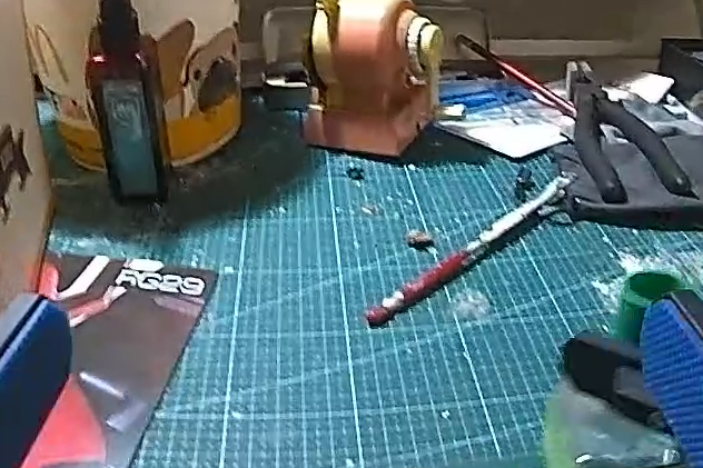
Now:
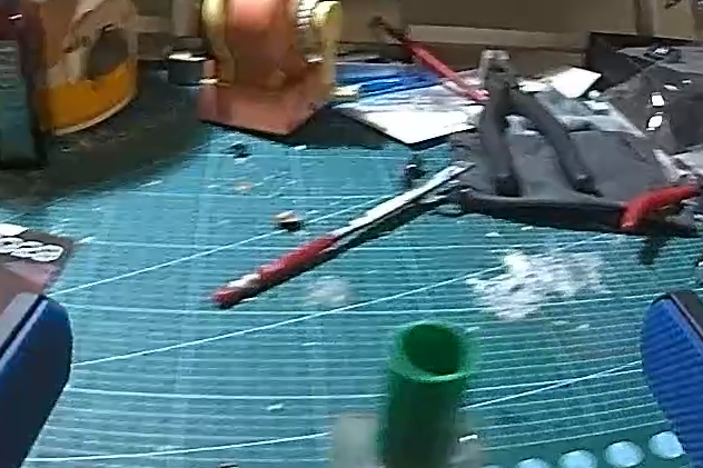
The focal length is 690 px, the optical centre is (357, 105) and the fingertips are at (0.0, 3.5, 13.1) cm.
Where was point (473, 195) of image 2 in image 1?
[583, 204]
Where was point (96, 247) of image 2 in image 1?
[236, 276]
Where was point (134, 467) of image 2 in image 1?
out of view
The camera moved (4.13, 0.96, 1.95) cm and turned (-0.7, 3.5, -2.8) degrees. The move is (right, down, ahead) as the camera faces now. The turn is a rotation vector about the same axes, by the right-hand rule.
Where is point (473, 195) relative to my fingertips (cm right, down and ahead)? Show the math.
Same point in image 1: (583, 204)
Lens distortion: too large to triangulate
Depth by eye ≈ 36.2 cm
Right of the camera = (x - centre x) · depth / focal length = (473 - 357) · 36.2 / 690 = 6.1 cm
Down from the camera = (y - centre y) · depth / focal length = (195 - 105) · 36.2 / 690 = 4.7 cm
From the fingertips = (right, down, depth) - fingertips = (6.1, 4.7, 36.2) - (0.0, 3.5, 13.1) = (6.1, 1.2, 23.1) cm
Between the fingers? no
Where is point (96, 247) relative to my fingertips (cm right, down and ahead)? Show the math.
Same point in image 1: (236, 276)
Lens distortion: too large to triangulate
Depth by eye ≈ 30.3 cm
Right of the camera ≈ -12.3 cm
Down from the camera ≈ 6.7 cm
From the fingertips = (right, down, depth) - fingertips = (-12.3, 6.7, 30.3) - (0.0, 3.5, 13.1) = (-12.3, 3.2, 17.2) cm
Between the fingers? no
